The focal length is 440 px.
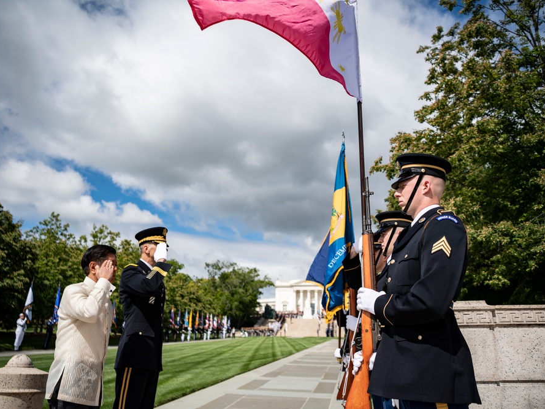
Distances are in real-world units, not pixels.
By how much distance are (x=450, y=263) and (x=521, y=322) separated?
401 cm

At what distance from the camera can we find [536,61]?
1743 centimetres

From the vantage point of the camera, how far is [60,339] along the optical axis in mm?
3647

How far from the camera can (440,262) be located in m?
2.49

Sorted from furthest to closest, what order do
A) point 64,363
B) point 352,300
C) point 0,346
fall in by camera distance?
point 0,346 > point 352,300 > point 64,363

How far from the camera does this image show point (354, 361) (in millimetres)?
3139

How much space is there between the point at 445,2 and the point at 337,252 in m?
17.1

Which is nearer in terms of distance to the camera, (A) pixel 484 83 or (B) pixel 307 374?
(B) pixel 307 374

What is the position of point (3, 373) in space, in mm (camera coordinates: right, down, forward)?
(-2154, 1353, 3596)

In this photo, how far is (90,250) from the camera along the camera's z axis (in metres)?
4.00

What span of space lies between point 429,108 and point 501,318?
14.5 meters

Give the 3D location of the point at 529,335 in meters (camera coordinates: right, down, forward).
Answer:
(3.28, 1.68, 5.62)

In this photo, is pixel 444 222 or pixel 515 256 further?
pixel 515 256

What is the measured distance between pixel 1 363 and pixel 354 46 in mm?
13774

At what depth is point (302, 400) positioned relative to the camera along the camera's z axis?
809 centimetres

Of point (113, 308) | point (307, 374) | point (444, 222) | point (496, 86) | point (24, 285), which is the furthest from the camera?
point (24, 285)

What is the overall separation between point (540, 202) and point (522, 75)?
4.98 m

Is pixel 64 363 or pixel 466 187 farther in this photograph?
pixel 466 187

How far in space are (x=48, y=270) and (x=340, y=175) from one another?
31139 millimetres

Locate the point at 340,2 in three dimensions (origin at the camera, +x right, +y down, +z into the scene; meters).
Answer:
(0.71, -2.11, 4.64)

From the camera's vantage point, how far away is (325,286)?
19.4 feet

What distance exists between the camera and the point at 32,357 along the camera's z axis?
16.1 meters

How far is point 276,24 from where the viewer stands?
4.80 meters
